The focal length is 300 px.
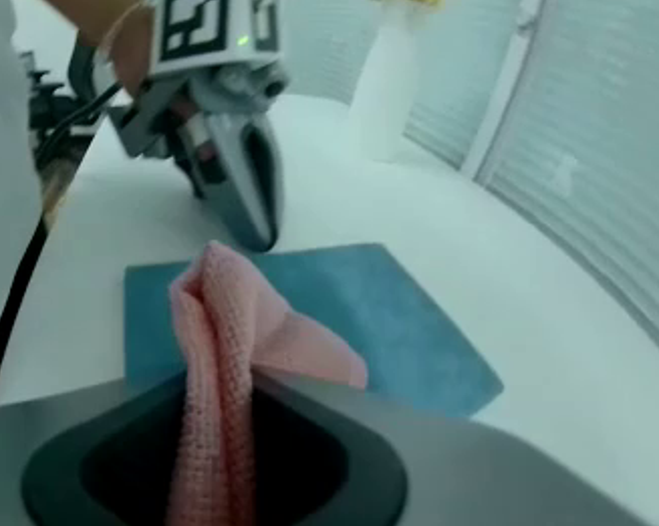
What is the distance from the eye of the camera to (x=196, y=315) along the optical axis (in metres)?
0.097

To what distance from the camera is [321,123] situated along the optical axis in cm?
57.9

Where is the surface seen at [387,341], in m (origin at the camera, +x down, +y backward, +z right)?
(0.049, -0.200, 0.037)

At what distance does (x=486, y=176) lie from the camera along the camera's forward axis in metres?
0.545

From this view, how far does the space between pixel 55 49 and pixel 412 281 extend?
8.980 ft

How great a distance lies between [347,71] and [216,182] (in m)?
0.839

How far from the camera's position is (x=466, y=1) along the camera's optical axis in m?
0.477

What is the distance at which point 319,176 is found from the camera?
37.9cm

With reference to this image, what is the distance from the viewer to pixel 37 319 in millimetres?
125

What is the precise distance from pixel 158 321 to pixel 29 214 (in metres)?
0.138

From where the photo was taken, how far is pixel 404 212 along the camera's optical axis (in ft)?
1.197

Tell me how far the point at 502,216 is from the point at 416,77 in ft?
0.773

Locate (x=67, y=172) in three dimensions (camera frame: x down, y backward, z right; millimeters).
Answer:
(-581, -1455, -1717)

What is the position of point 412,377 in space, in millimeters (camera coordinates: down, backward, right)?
(67, -185, 50)

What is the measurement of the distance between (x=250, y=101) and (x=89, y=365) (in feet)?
0.669

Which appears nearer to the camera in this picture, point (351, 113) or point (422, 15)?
point (422, 15)

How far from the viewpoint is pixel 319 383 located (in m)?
0.097

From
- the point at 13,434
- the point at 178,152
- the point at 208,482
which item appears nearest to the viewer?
the point at 13,434

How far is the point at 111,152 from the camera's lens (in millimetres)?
286

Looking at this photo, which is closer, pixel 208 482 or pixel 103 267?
pixel 208 482

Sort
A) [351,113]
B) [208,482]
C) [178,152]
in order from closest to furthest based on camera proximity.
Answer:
[208,482], [178,152], [351,113]

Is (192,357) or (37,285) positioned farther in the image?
(37,285)

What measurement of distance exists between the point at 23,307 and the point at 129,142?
0.153 m
